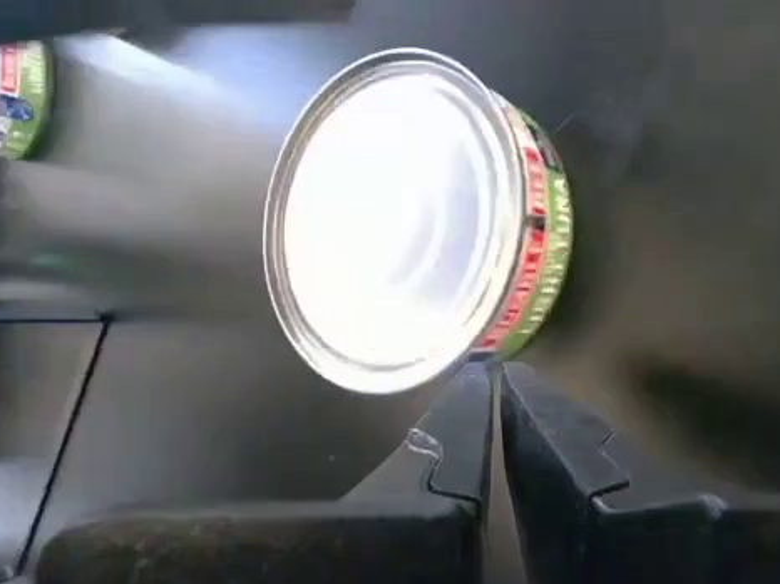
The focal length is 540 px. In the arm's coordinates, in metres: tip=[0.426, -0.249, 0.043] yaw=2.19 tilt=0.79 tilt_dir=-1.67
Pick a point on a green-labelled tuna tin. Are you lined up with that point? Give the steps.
Green-labelled tuna tin: pixel (419, 231)
Where the gripper would land, going straight down: (591, 390)
Gap right in the image ~ -0.026 m
Gap up in the image ~ 0.038 m
Image right, in the arm's axes = (cos(yaw), sin(yaw)) = (cos(2.19), sin(2.19)) = (-0.580, 0.814)
Image up, in the arm's axes = (-sin(yaw), cos(yaw)) = (-0.814, -0.580)
Move = gap right * image right + gap up * image up = -0.026 * (-0.580, 0.814) + 0.038 * (-0.814, -0.580) = (-0.016, -0.043) m
Target = tip + move = (0.426, -0.249) + (-0.016, -0.043) = (0.410, -0.292) m
Distance to move = sqrt((-0.016)**2 + (-0.043)**2) = 0.046 m
Lined up (within 0.02 m)? 0.046 >= 0.02, so no
